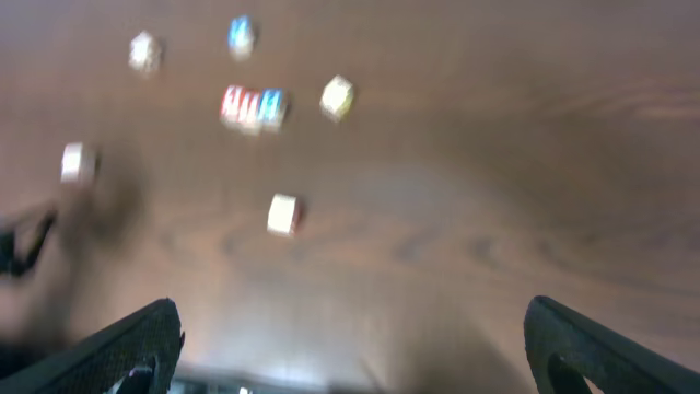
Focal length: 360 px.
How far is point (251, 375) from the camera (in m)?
0.42
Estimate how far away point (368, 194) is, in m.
0.48
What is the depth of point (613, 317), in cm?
39.1
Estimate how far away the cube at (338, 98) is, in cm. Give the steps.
Actual span ≈ 4.2 cm
Endpoints: (325, 90), (349, 106)
Span in pixels = √((349 - 325)² + (106 - 90)²) = 29 px
Distance from the camera = focal length × actual span / span in pixels = 360 × 4.2 / 29 = 52.1 cm
